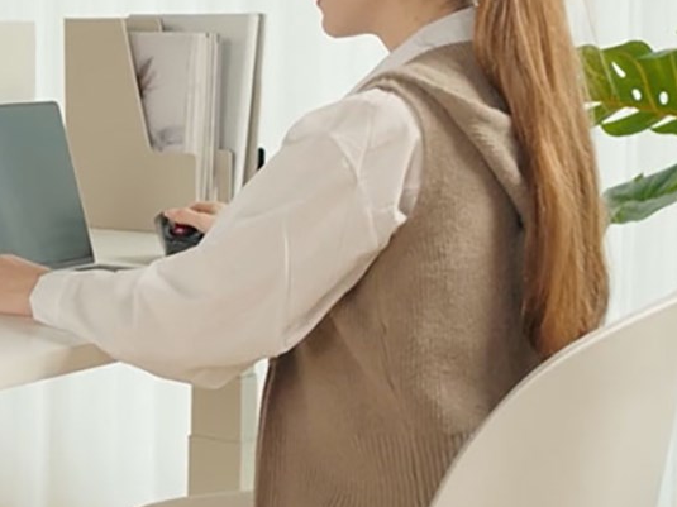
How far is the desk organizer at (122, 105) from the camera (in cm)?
264.3
